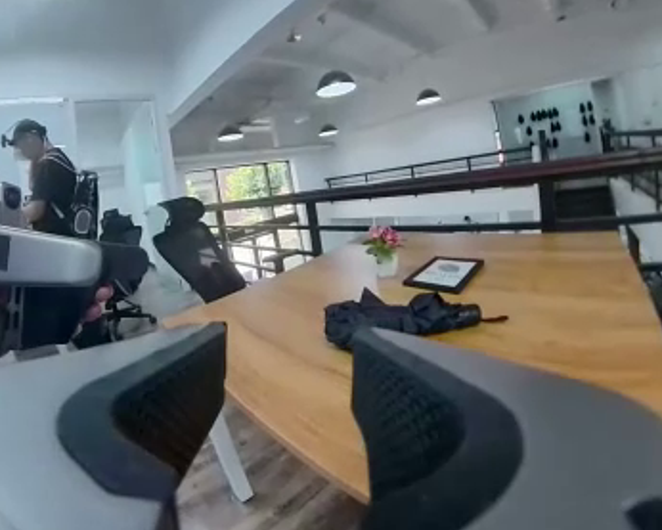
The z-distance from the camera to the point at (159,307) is 283 cm.
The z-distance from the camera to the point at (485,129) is 531 cm.
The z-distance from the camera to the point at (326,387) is 47 cm.
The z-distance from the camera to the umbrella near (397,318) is 54 cm.
